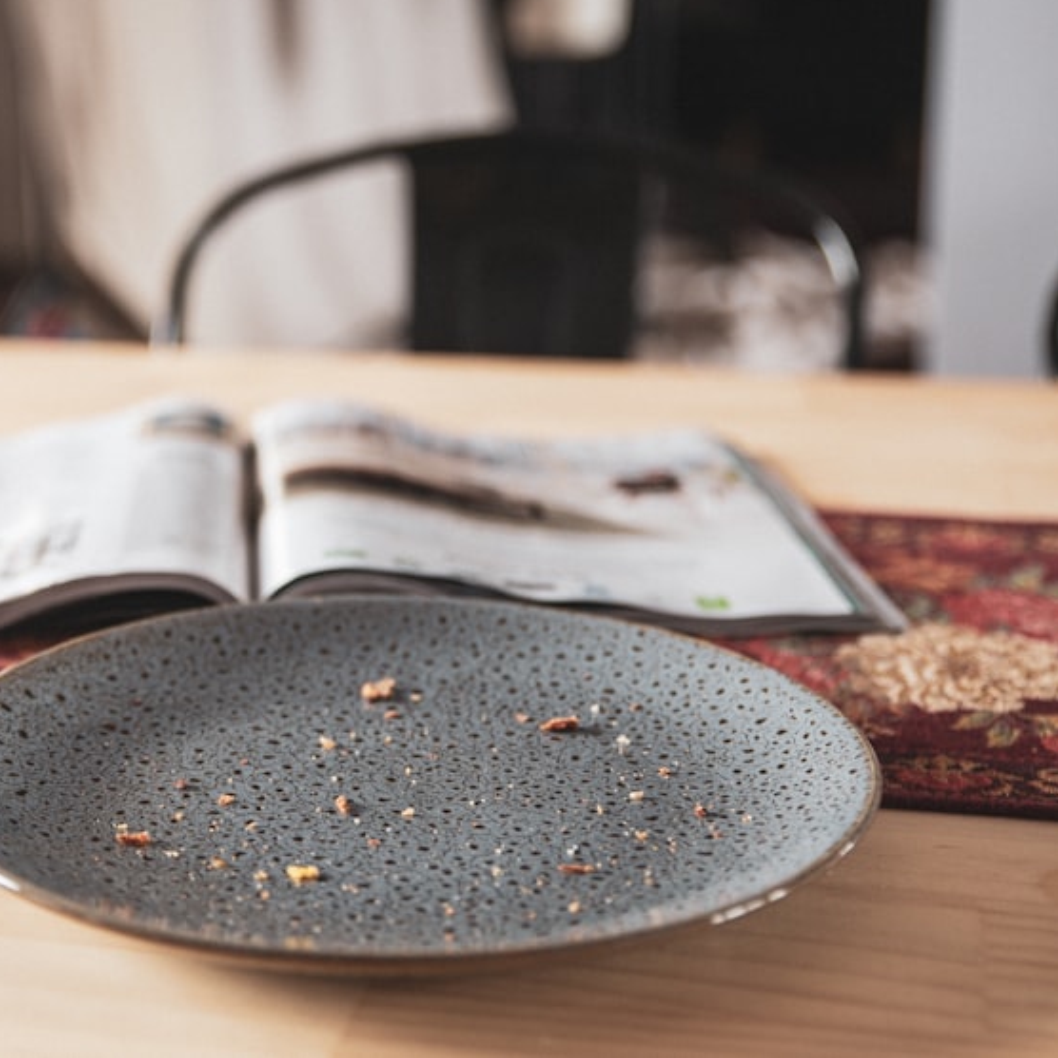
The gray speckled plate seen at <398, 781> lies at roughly 32.6 inches from the camera.
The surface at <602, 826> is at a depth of 31.5 inches.
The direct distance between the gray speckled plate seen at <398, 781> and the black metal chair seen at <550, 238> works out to 28.8 inches.
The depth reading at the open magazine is 40.6 inches.
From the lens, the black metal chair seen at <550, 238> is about 59.5 inches away.
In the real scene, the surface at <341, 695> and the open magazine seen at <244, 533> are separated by 6.4 inches, point to point.
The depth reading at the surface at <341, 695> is 34.7 inches.
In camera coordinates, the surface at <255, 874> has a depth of 30.5 inches.
